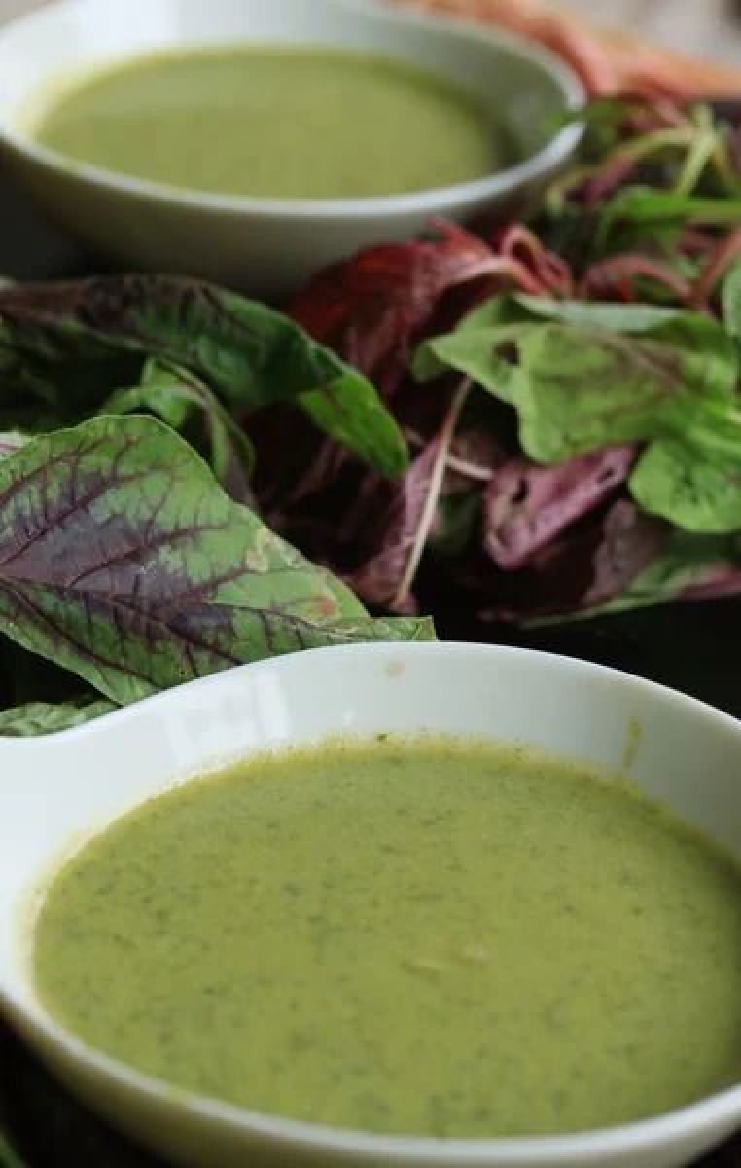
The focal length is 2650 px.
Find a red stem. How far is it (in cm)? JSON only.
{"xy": [635, 271], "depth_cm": 64.2}
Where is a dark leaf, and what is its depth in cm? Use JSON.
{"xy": [388, 298], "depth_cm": 61.0}
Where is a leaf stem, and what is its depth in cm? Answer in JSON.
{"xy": [432, 491], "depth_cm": 59.0}
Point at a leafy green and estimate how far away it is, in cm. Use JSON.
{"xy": [596, 314], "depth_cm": 60.8}
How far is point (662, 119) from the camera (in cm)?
70.4
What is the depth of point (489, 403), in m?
0.613
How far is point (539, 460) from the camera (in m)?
0.592
